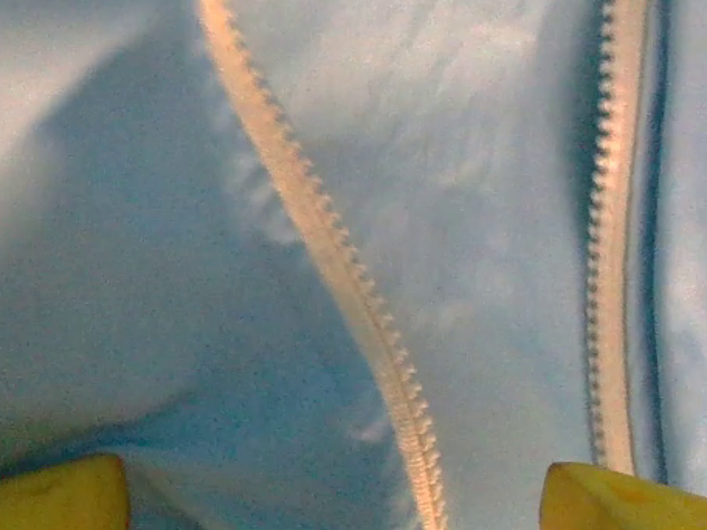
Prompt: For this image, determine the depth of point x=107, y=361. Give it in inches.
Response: Maybe 3.2in.

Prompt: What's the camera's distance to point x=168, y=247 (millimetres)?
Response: Estimated at 83mm.

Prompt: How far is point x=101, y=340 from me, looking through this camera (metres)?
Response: Looks like 0.082m.

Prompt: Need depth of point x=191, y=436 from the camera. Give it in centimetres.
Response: It's 8.9cm away.

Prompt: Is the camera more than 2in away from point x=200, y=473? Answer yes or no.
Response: yes

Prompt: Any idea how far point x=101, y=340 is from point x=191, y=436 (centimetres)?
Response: roughly 2.0cm

